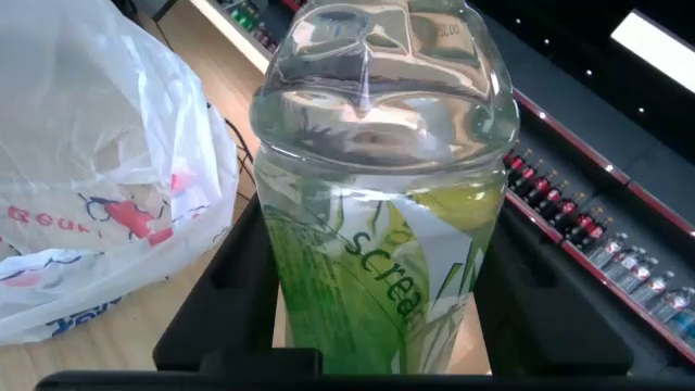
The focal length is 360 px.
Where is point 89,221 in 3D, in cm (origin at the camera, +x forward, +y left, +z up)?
(31.1, 22.9, -2.3)

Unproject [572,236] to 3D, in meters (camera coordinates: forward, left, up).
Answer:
(2.027, -1.308, -0.236)

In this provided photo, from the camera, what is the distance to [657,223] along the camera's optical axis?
1.957 meters

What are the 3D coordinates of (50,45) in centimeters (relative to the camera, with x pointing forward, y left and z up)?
(28.9, 24.5, 12.5)

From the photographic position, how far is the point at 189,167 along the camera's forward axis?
328 millimetres

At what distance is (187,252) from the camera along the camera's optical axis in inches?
11.03

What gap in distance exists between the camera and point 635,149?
224.3 centimetres

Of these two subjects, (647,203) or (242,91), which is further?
(647,203)

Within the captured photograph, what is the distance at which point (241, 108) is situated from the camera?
65.8 cm

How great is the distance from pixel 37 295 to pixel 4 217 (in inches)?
4.41

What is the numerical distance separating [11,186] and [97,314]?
0.462ft

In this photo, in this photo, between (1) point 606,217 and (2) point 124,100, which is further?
(1) point 606,217

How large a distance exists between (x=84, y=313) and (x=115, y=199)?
152 mm

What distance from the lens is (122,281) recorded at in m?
0.231

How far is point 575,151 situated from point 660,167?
1.696ft

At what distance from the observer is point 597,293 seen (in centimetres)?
189.7

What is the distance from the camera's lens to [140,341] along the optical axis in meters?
0.258

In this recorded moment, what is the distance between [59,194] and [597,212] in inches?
96.23

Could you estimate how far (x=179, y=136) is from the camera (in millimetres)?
337

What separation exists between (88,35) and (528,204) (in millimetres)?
2310

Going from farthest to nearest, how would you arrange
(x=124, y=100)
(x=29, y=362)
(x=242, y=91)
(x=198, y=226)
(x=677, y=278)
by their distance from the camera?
(x=677, y=278) > (x=242, y=91) > (x=124, y=100) > (x=198, y=226) > (x=29, y=362)

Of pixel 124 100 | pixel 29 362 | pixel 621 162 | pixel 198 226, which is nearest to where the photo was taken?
pixel 29 362

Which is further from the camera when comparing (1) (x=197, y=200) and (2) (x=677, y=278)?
(2) (x=677, y=278)
